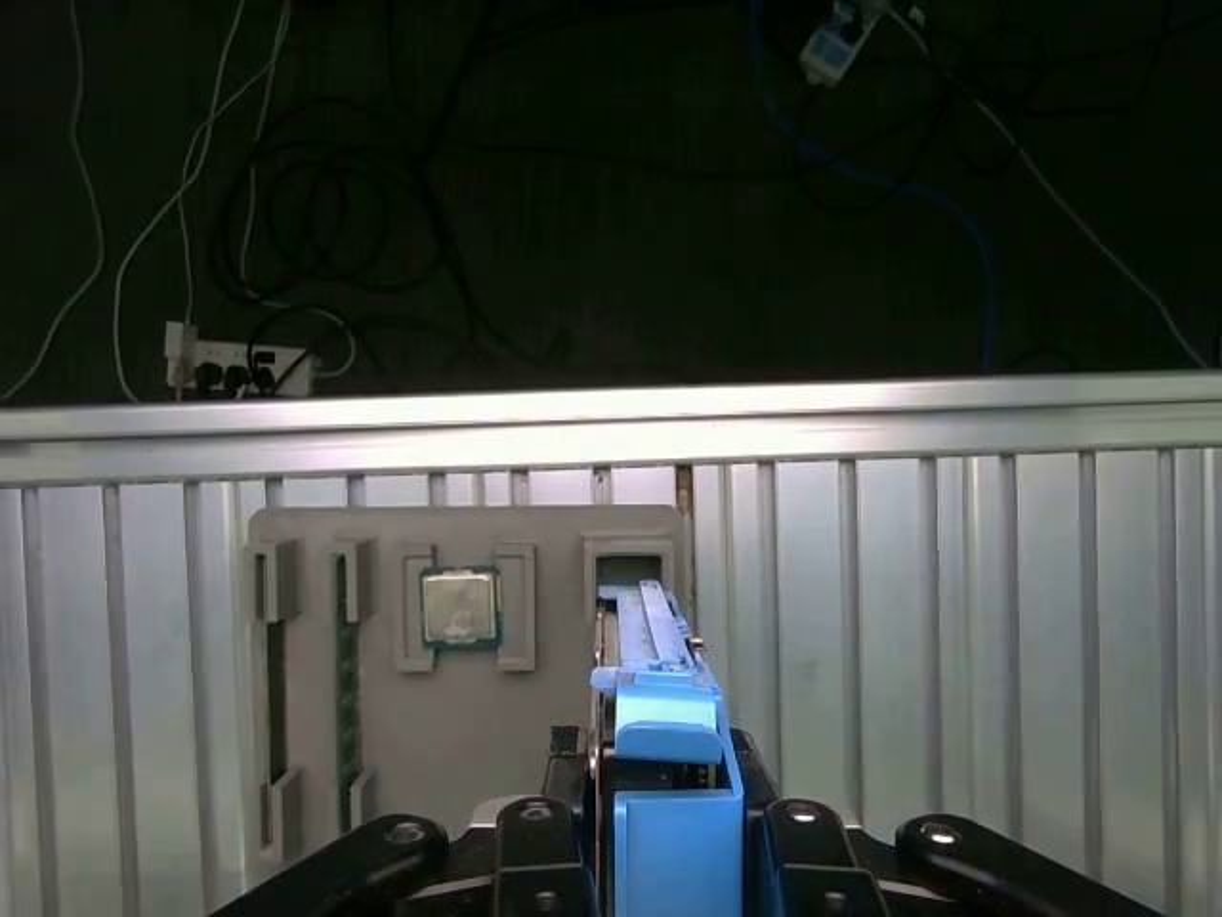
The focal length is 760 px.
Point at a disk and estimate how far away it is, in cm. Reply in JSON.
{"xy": [646, 639], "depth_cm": 18.8}
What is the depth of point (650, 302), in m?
1.196
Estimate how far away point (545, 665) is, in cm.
35.8
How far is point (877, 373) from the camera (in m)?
1.209
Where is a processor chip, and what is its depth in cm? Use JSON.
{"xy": [461, 608], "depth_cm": 34.6}
